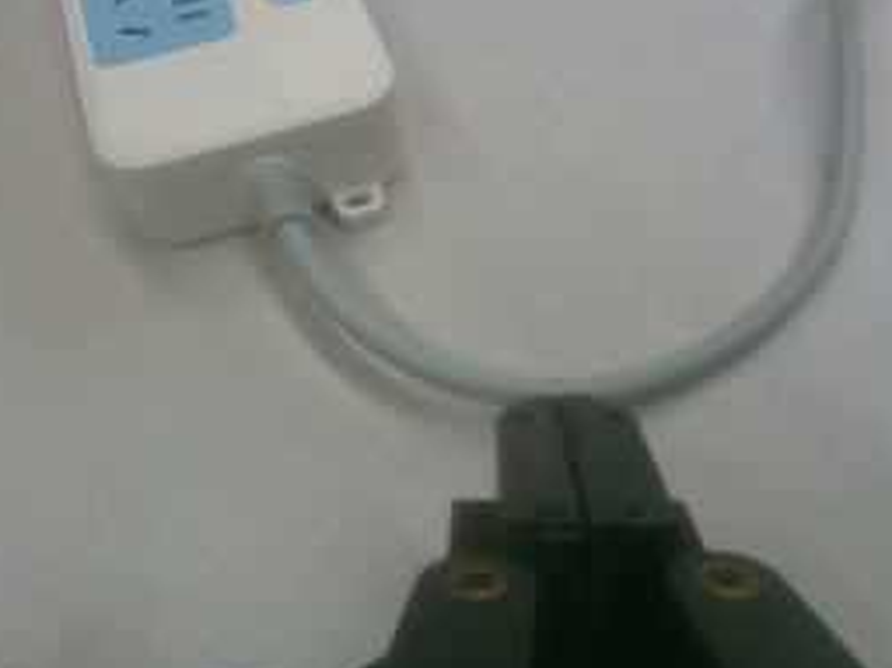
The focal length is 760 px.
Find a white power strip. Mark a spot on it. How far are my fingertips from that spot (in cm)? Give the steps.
Where the fingertips would meet: at (552, 449), depth: about 11.2 cm
White power strip: at (232, 75), depth: about 17.7 cm
Ahead = object depth - fingertip depth = 17.7 - 11.2 = 6.5 cm
Right of the fingertips: about -6.9 cm
Down from the fingertips: about -8.4 cm
Straight-line distance = sqrt(ahead^2 + right^2 + down^2) = sqrt(6.5^2 + (-6.9)^2 + (-8.4)^2) = 12.7 cm
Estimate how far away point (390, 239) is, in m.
0.192
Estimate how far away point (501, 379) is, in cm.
16.8
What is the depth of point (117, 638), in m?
0.149
